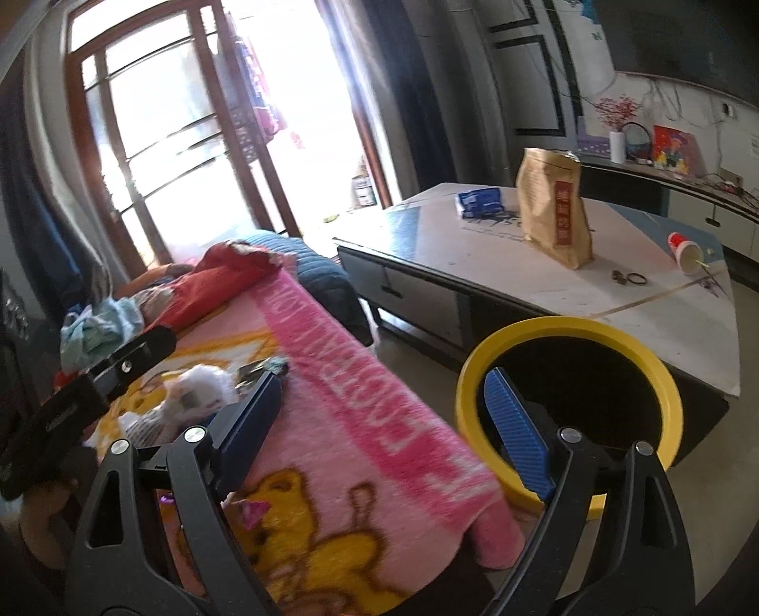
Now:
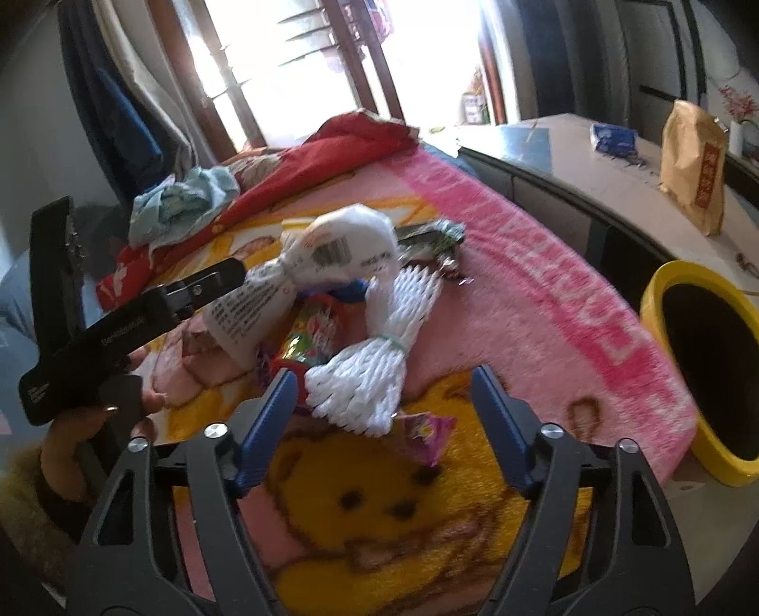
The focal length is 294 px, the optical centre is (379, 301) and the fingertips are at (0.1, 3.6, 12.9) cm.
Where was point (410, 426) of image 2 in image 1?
[241, 508]
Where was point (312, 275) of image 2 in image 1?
[182, 415]
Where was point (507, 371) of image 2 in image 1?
[307, 469]
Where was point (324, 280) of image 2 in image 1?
[190, 417]
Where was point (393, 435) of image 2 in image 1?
[233, 514]
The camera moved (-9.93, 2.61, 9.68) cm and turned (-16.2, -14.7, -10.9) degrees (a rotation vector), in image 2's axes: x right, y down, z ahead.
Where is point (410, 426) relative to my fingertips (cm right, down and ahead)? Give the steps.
Same point in image 1: (241, 508)
Lens distortion: too large to triangulate
Depth ≈ 13.7 cm
Right of the camera ≈ 1.5 cm
Down from the camera ≈ 6.3 cm
From the fingertips = (right, down, depth) - fingertips = (1.5, 6.3, 13.7) - (0.1, 3.6, 12.9) = (1.4, 2.7, 0.8) cm
Is that point where the fingertips would close? no
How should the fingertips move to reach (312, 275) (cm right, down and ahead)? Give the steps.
Same point in image 1: (182, 415)
Lens distortion: too large to triangulate
Depth ≈ 20.0 cm
Right of the camera ≈ -4.7 cm
Down from the camera ≈ -1.9 cm
From the fingertips = (right, down, depth) - fingertips = (-4.7, -1.9, 20.0) - (0.1, 3.6, 12.9) = (-4.8, -5.5, 7.1) cm
Is that point where the fingertips would close? no
